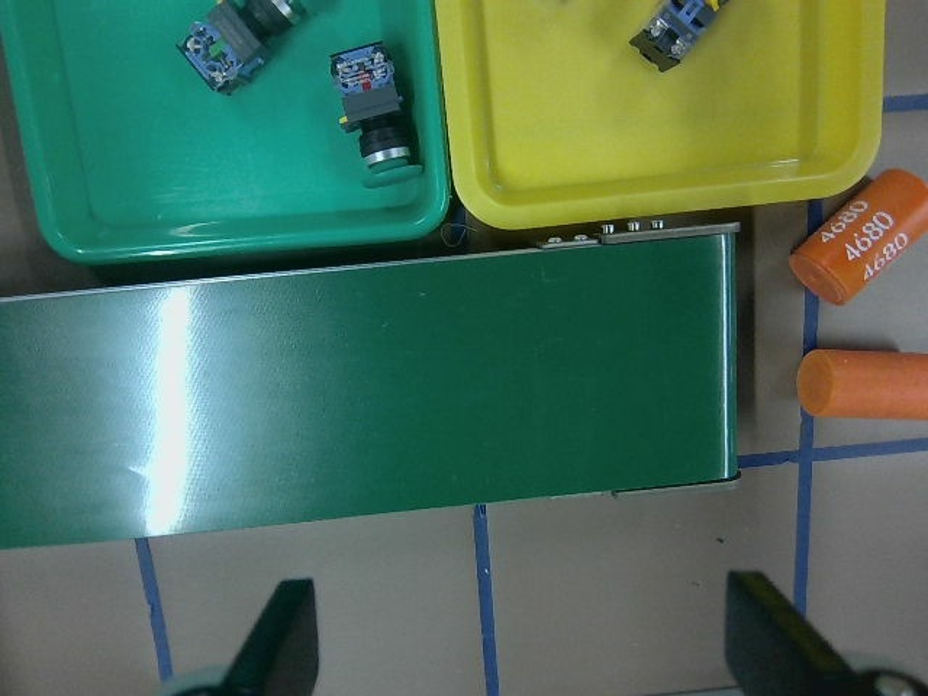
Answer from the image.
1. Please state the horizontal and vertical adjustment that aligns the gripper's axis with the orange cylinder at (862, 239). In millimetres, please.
The gripper should go 229 mm right and 95 mm up.
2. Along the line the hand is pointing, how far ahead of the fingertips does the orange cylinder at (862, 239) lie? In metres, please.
0.265 m along the approach axis.
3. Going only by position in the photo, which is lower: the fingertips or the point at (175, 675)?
In the photo, the point at (175, 675) appears lower than the fingertips.
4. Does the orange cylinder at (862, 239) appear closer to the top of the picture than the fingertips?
Yes.
